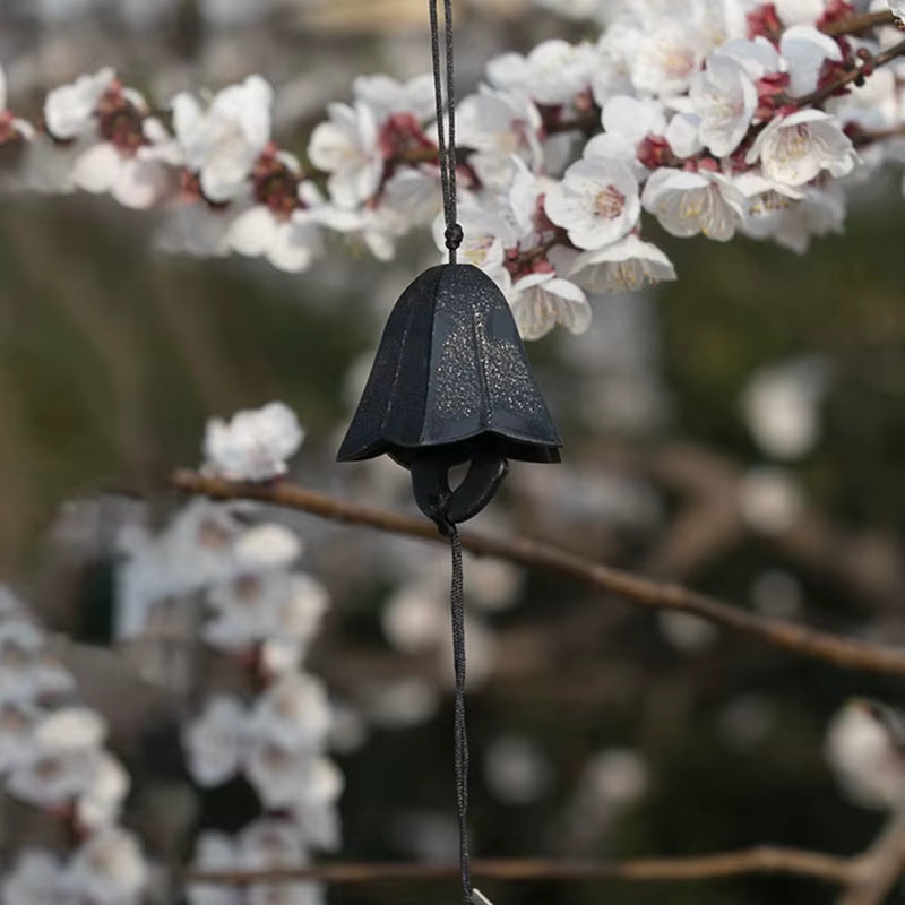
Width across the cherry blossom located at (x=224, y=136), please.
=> 3 centimeters.
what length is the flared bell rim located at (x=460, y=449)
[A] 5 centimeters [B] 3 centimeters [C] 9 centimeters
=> A
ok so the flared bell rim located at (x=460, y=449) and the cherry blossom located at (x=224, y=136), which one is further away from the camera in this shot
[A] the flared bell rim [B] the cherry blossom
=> B
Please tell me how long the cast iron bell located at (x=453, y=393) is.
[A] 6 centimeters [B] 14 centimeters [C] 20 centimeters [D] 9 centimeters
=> A
